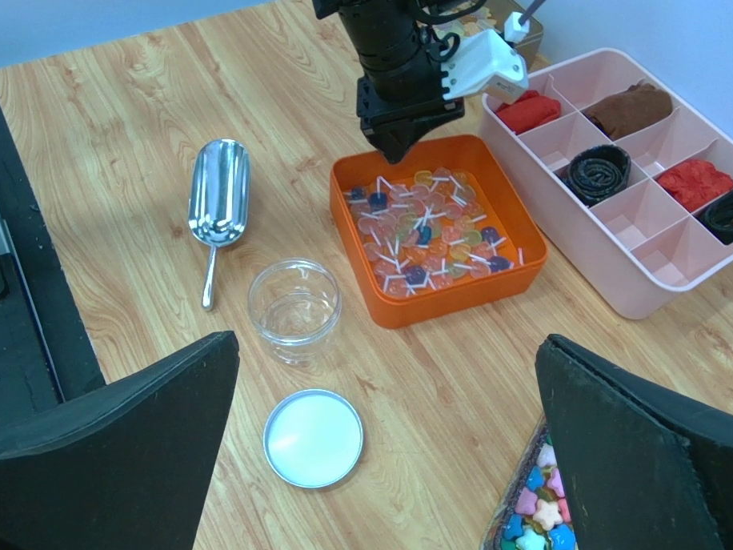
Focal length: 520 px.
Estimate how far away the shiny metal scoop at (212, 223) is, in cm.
50.2
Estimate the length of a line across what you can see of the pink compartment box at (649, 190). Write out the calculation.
True span ≈ 30.5 cm
Endpoints: (539, 71), (721, 268)
Span in pixels = √((721 - 539)² + (268 - 71)²) = 268 px
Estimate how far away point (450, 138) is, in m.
0.59
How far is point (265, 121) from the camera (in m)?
0.65
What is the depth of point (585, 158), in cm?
56.8
